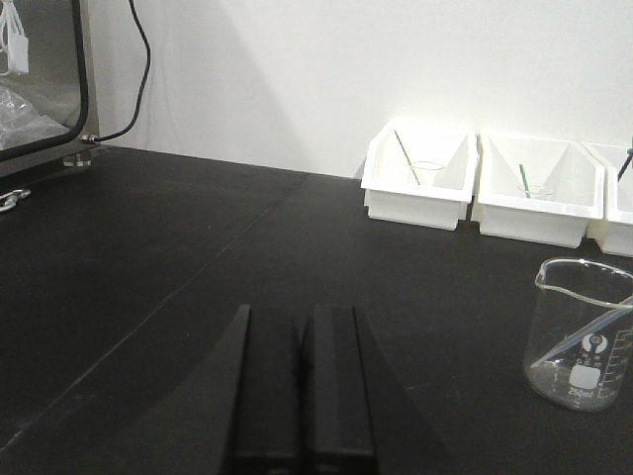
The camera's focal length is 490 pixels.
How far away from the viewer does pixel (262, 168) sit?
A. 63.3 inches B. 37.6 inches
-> B.
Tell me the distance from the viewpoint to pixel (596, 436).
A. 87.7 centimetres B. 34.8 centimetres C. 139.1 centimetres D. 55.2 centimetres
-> B.
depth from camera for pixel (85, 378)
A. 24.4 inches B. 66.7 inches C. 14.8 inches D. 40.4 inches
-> C.
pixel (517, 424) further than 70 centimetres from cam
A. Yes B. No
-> B.
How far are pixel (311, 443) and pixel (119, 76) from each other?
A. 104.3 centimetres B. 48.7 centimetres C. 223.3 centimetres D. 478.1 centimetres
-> A.
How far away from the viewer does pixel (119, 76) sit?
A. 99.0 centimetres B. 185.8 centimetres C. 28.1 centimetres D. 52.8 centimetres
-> A.
